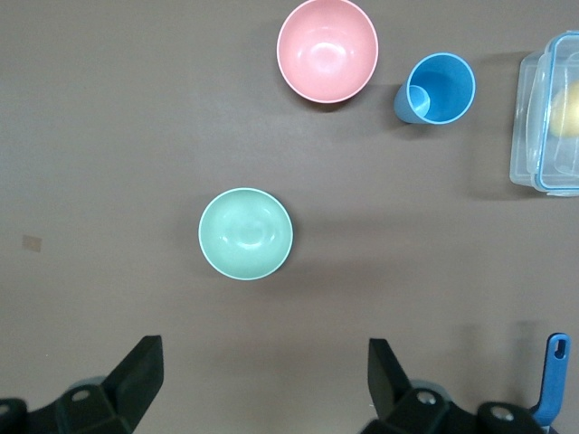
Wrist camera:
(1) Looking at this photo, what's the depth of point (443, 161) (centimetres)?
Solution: 53.7 cm.
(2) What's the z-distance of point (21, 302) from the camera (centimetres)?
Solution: 57.1 cm.
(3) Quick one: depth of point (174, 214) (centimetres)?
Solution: 55.1 cm.
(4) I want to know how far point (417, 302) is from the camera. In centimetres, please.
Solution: 57.1 cm.
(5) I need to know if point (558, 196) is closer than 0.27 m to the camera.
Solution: No.
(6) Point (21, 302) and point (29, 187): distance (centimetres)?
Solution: 19.2 cm.
